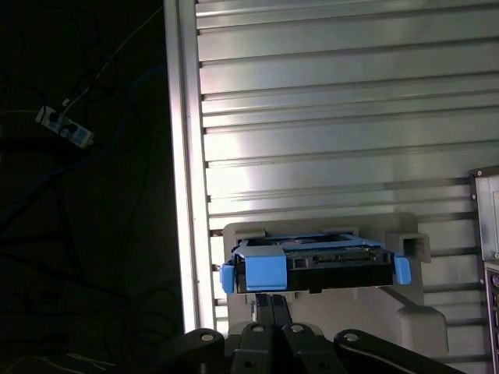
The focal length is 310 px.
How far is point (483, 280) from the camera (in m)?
0.336
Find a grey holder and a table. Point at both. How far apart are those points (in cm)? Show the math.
Grey holder: pixel (421, 319), depth ≈ 20.3 cm
Table: pixel (312, 117), depth ≈ 35.6 cm
Offset across the image ≈ 17.6 cm
Depth offset = 35.6 - 20.3 = 15.3 cm
Distance = sqrt(offset across the image^2 + depth offset^2) = sqrt(17.6^2 + 15.3^2) = 23.3 cm
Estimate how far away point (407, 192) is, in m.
0.349
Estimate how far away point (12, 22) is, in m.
1.225
